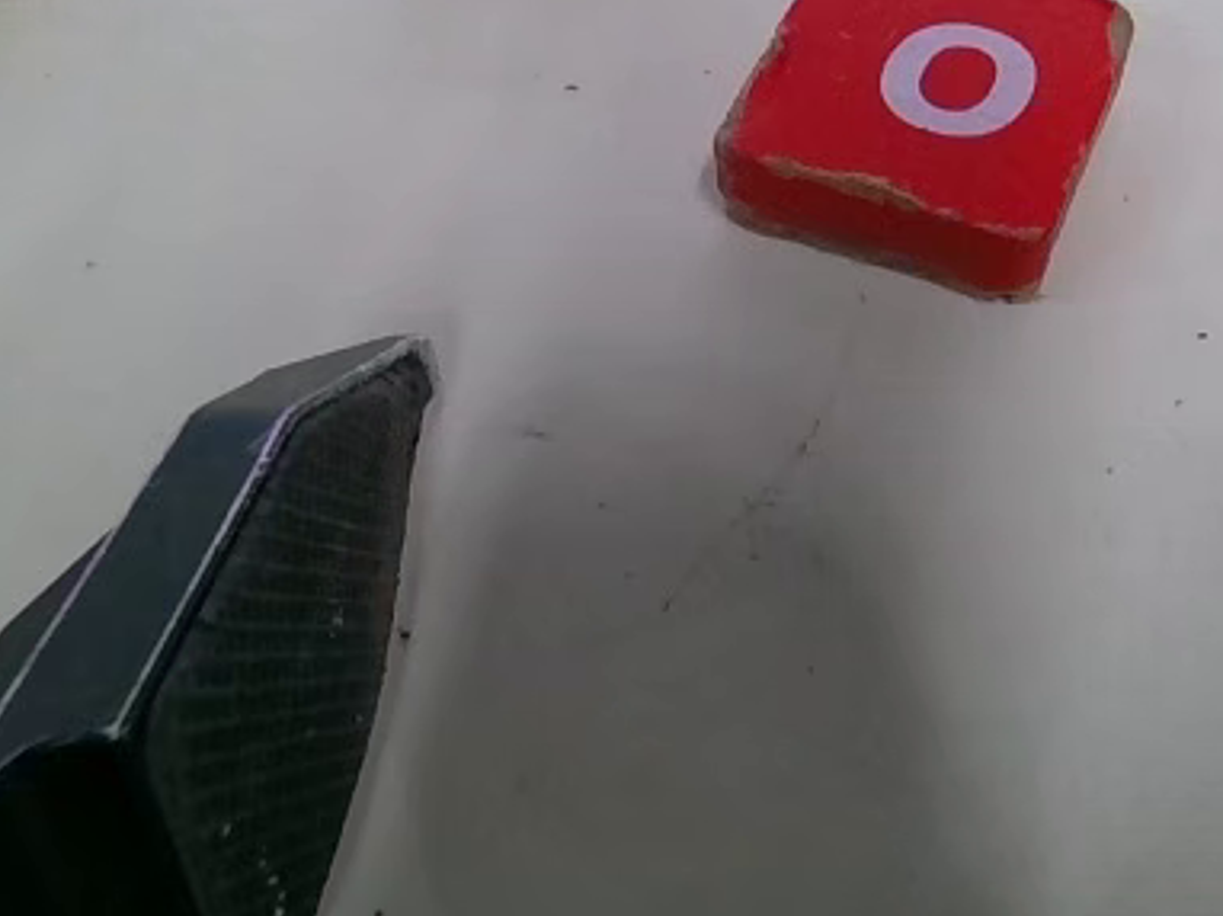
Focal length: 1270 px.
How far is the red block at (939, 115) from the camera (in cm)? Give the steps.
True size ~ 3.0 cm
Opposite edges: (762, 63), (1084, 159)
Apparent size = sqrt((1084 - 762)**2 + (159 - 63)**2) = 336 px
Distance from the camera = focal length * true size / apparent size = 1270 * 3.0 / 336 = 11.3 cm
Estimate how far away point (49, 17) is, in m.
0.152
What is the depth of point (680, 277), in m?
0.119
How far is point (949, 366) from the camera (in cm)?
11.1
